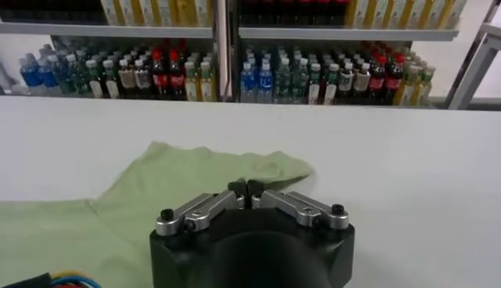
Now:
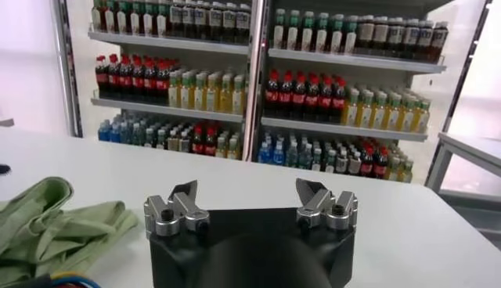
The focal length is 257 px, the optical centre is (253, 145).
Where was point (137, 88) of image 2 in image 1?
[52, 1]
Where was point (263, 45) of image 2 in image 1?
out of view
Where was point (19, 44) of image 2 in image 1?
out of view
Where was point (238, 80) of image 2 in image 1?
out of view
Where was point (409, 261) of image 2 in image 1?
out of view
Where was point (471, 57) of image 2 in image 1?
out of view
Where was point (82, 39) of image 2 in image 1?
out of view
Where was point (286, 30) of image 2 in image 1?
out of view
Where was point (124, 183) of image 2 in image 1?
out of view
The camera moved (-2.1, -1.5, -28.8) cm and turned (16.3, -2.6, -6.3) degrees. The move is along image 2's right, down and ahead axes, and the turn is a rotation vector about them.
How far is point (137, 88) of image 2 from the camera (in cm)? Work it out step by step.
Match in image 1: (52, 1)
Lens distortion: small
Corrected for the turn = (52, 1) rotated by (-16.3, 2.6, 6.3) degrees = (102, 72)
Disparity in x = 102 − 137 = -35 px
Pixels from centre = 102 − 253 = -151 px
Depth = (focal length × move right − pixels from centre × move ahead) ÷ disparity = (257 × (-2.1) − (-151) × (-28.8)) ÷ (-35) = (-539.7 − 4348.8) ÷ (-35) = -4888.5 ÷ (-35) = 139.7 cm
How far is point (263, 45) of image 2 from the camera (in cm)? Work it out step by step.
Match in image 1: out of view, so can't triangulate
Estimated depth ≈ 123.2 cm
